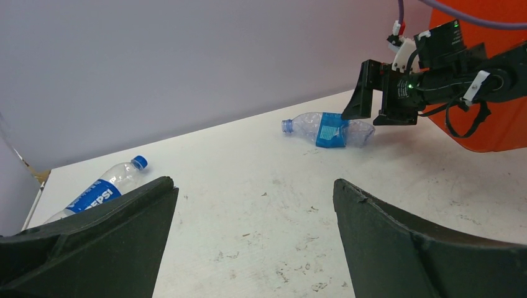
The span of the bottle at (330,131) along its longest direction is 203 mm.
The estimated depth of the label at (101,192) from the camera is 488 mm.
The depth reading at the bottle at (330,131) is 601 mm.
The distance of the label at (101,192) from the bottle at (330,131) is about 475 mm.
